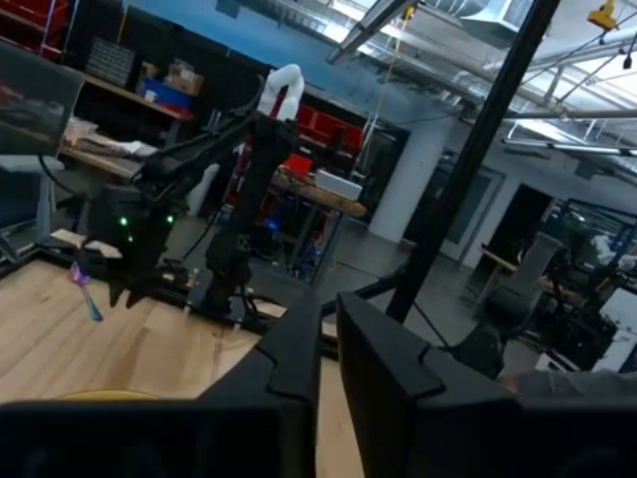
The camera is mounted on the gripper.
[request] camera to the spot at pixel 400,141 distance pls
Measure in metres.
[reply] 5.40m.
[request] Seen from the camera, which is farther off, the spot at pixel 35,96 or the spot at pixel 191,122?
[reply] The spot at pixel 191,122.
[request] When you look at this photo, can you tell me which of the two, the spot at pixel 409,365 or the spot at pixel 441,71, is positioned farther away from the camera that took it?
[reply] The spot at pixel 441,71.
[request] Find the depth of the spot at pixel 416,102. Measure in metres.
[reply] 5.33m.
